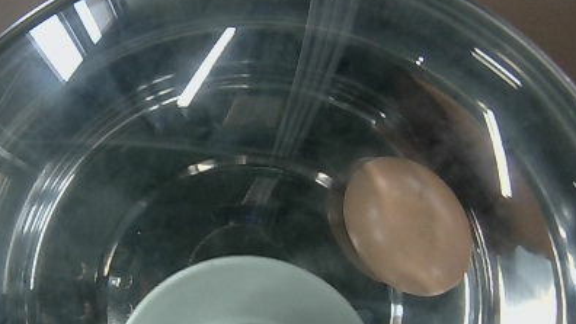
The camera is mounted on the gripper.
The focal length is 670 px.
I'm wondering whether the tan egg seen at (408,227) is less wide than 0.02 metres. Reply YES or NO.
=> NO
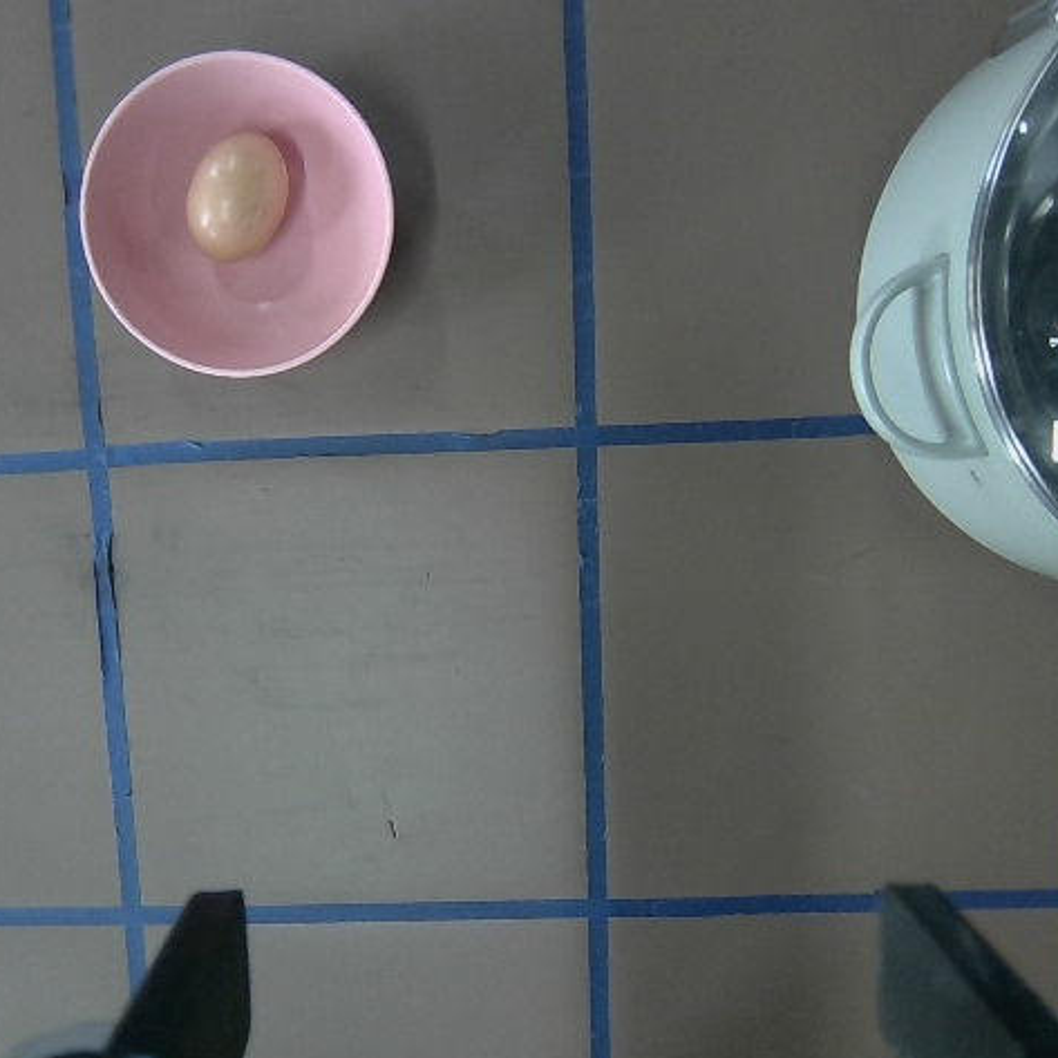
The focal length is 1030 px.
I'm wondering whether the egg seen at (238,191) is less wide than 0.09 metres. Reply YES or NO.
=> YES
